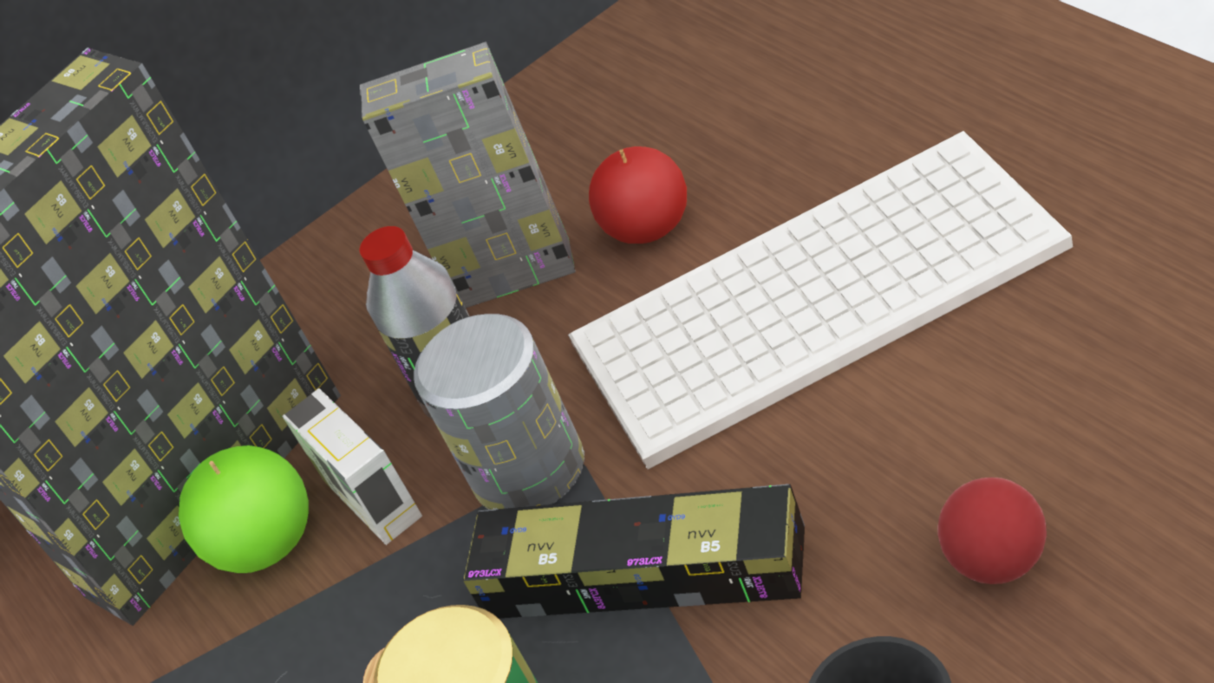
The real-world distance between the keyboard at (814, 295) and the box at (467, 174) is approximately 23.9 cm.
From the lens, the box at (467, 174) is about 114.1 cm away.
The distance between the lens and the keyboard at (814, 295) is 110.7 cm.
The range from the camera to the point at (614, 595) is 99.0 cm.
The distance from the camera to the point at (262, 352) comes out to 112.7 cm.
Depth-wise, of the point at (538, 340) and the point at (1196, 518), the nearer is the point at (1196, 518).
